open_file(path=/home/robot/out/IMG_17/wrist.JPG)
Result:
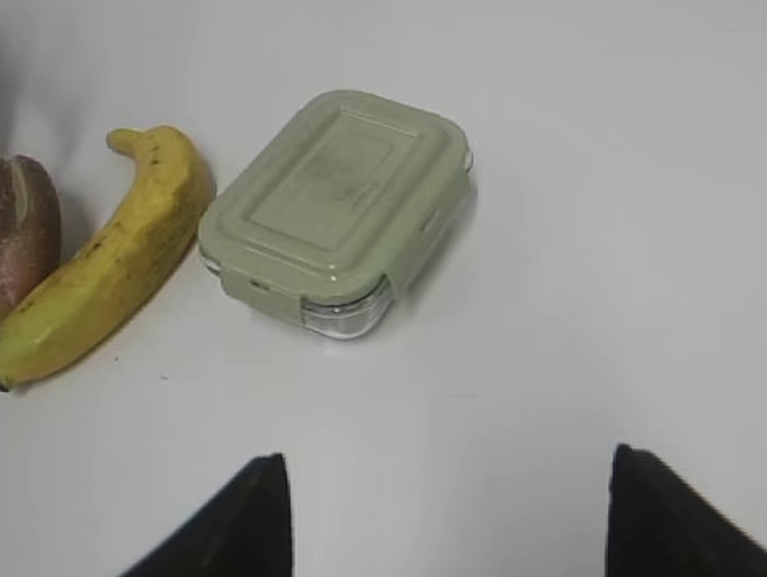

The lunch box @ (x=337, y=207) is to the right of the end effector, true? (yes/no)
no
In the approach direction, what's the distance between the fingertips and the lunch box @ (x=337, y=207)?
around 29.3 cm
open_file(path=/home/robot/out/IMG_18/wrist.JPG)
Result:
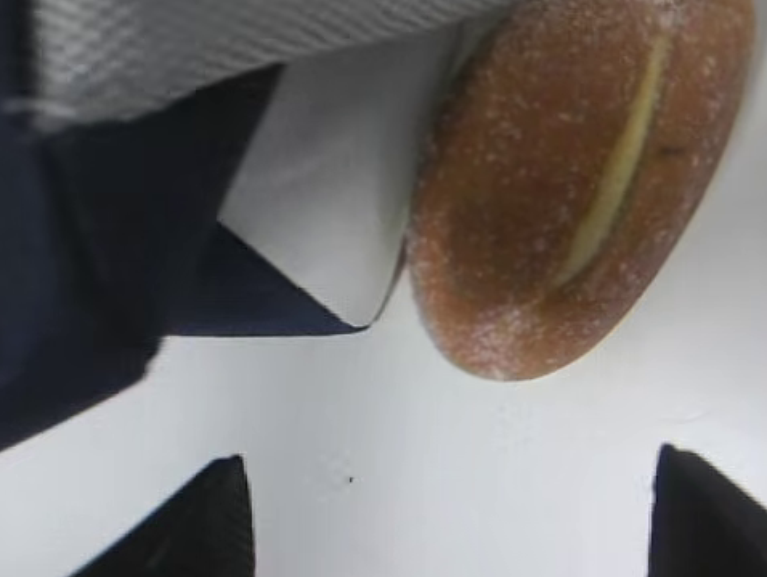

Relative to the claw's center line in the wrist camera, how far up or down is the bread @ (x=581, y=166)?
up: 3.7 cm
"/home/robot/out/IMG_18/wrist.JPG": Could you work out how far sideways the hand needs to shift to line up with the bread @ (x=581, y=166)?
right: 3.0 cm
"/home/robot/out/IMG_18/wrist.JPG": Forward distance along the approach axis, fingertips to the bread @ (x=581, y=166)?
around 7.2 cm
